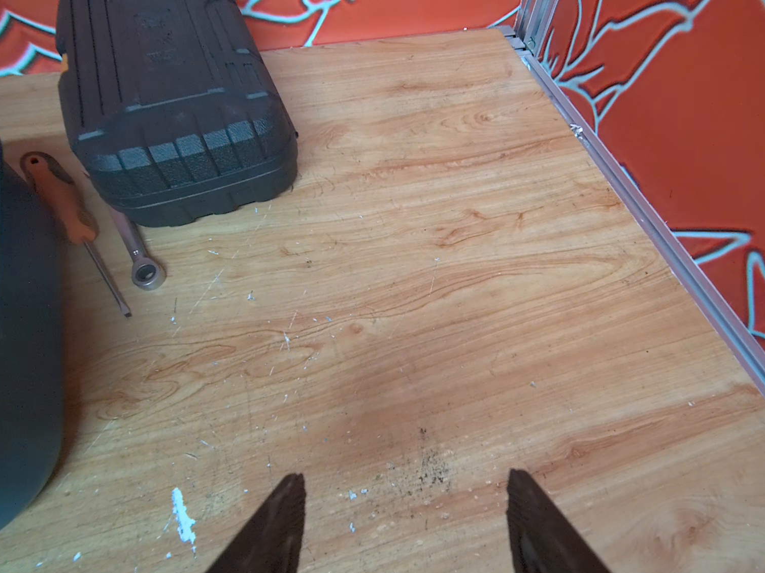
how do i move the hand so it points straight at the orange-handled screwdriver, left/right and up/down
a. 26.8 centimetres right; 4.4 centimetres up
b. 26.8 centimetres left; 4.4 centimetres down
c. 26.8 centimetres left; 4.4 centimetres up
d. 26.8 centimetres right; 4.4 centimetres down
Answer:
c
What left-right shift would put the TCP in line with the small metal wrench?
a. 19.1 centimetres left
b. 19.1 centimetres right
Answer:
a
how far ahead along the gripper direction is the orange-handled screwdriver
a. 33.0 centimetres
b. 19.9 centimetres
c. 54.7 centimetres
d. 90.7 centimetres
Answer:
b
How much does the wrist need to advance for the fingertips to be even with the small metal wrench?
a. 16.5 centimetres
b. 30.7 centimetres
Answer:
a
